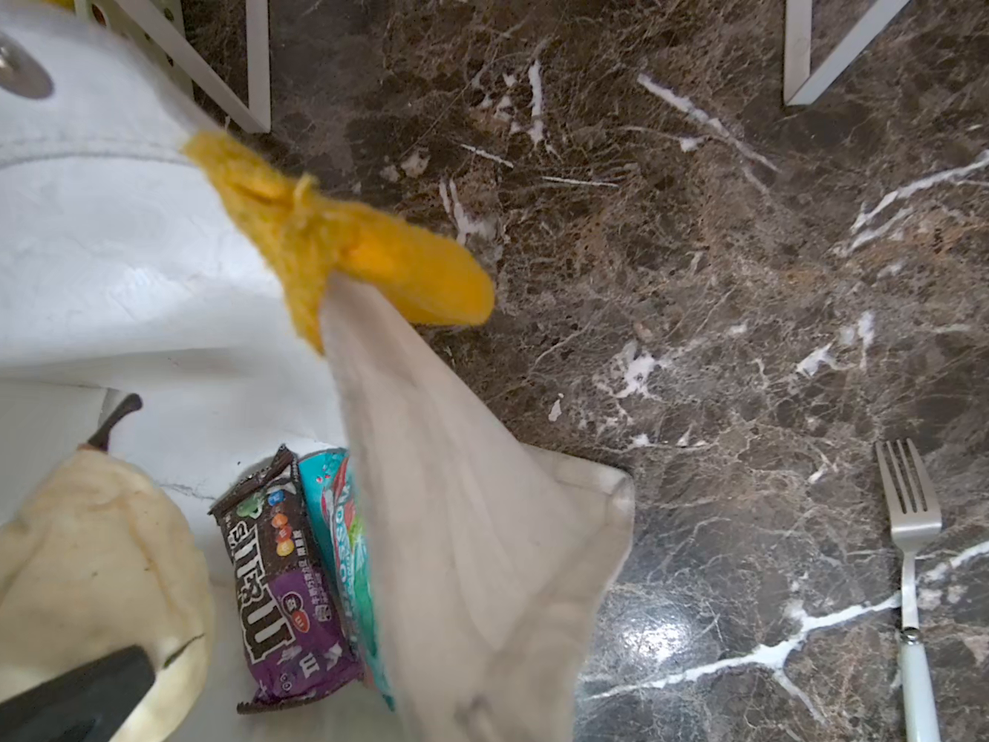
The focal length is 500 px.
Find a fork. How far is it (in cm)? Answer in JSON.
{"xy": [915, 509], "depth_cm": 25.0}
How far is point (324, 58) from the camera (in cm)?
27.5
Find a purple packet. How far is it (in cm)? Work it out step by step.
Pixel: (301, 657)
Edges: (235, 483), (304, 703)
Size in pixels = sqrt((304 - 235)**2 + (703 - 483)**2) = 231 px
Real size ~ 11.8 cm
Distance = focal length * real size / size in pixels = 500 * 11.8 / 231 = 25.5 cm
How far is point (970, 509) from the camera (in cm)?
25.9
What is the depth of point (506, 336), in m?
0.275
